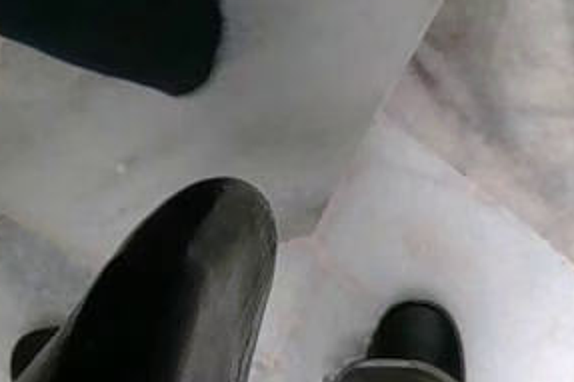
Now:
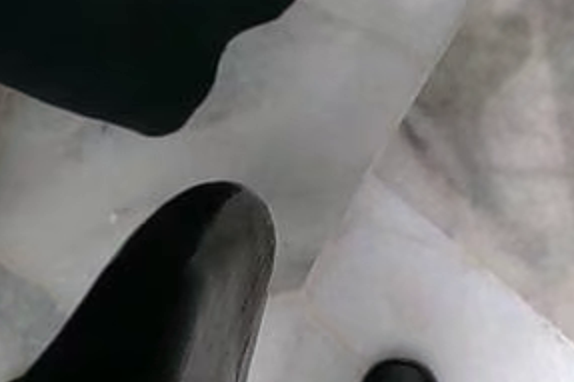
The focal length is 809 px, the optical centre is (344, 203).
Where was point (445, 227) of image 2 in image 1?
[458, 165]
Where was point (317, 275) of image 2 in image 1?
[329, 218]
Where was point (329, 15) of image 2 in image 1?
out of view
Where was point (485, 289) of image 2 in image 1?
[501, 227]
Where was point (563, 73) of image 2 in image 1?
out of view
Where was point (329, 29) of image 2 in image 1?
out of view
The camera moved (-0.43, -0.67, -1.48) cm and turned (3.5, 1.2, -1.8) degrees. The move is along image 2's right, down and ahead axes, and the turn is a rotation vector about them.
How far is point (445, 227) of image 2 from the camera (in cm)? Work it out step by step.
Same point in image 1: (458, 165)
Lens distortion: small
With the camera's turn undone = (458, 165) rotated by (-3.5, -1.2, 1.8) degrees = (441, 218)
Disparity in y = 218 - 227 = -9 px, too small to triangulate
Depth: about 63.4 cm
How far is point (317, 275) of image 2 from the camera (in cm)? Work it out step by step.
Same point in image 1: (329, 218)
Lens distortion: small
With the camera's turn undone = (329, 218) rotated by (-3.5, -1.2, 1.8) degrees = (311, 267)
Disparity in y = 267 - 275 = -8 px, too small to triangulate
Depth: about 64.1 cm
